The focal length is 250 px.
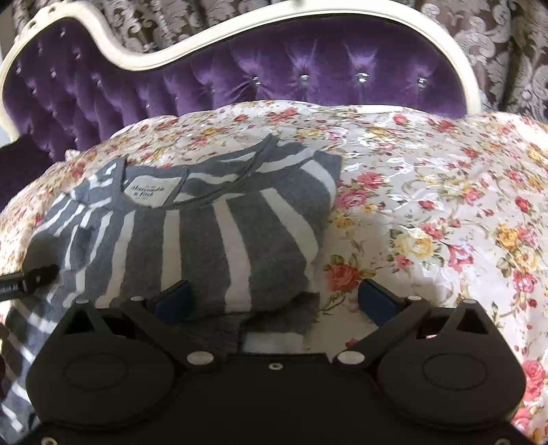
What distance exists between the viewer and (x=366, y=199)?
0.196 meters

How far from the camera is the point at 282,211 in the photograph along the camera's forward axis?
0.606 feet

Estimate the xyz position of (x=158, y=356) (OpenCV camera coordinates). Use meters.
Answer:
(-0.030, 0.033, 0.053)

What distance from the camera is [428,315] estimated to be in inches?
2.98

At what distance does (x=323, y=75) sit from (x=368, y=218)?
0.292 meters

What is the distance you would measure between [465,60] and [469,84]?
1.69 inches

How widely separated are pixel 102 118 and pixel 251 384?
72.3 centimetres

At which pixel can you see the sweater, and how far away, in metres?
[205,239], 0.173 metres

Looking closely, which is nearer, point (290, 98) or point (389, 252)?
point (389, 252)

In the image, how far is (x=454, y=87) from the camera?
30.0 cm

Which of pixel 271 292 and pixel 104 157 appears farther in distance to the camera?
pixel 104 157

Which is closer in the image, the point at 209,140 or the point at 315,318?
the point at 315,318

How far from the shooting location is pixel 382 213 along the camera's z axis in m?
0.181

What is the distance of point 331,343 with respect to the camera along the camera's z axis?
12.0cm

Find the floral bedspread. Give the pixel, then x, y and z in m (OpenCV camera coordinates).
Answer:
(445, 222), at (0.126, -0.001, 0.161)

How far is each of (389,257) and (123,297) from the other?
17.1cm

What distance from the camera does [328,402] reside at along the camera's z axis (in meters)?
0.042

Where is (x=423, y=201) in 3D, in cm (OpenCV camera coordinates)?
(11.8, -1.8, 18.1)

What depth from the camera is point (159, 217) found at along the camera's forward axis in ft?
0.624
